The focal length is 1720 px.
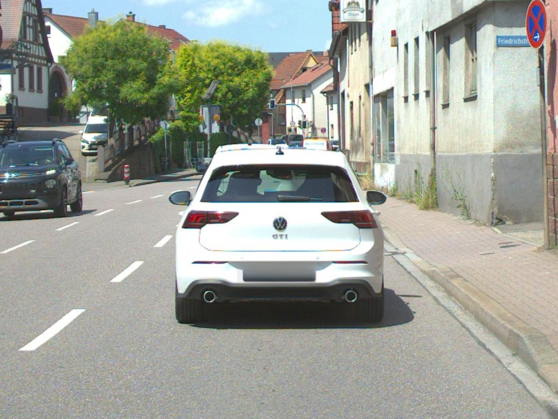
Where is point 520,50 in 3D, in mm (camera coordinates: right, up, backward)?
(3574, 2328, -25266)

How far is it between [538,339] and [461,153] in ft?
61.3

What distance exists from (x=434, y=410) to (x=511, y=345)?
3.07 metres

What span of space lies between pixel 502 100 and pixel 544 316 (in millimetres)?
12754

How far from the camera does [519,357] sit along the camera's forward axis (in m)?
12.1

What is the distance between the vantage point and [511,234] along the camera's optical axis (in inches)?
953

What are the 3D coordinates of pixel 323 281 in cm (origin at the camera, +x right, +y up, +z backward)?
(35, -56, -1345)

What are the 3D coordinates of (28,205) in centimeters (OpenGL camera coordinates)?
(-512, 8, -3539)

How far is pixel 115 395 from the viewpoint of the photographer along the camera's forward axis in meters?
10.5

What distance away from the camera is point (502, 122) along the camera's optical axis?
2590 centimetres

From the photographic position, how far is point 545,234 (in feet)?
77.7

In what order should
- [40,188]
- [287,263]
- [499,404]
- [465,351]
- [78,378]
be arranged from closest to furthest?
1. [499,404]
2. [78,378]
3. [465,351]
4. [287,263]
5. [40,188]

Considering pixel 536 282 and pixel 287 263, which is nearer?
pixel 287 263

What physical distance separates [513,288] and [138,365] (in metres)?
5.06

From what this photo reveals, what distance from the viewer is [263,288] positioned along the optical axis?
13470 mm

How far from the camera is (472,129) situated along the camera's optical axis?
95.6 ft

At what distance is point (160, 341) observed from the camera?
519 inches

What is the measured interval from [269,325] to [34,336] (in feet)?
6.25

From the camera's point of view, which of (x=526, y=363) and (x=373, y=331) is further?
(x=373, y=331)

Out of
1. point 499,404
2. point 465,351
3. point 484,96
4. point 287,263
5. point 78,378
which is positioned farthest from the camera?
point 484,96

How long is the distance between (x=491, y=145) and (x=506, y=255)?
256 inches

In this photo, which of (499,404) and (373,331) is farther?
(373,331)

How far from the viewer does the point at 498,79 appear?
86.5ft
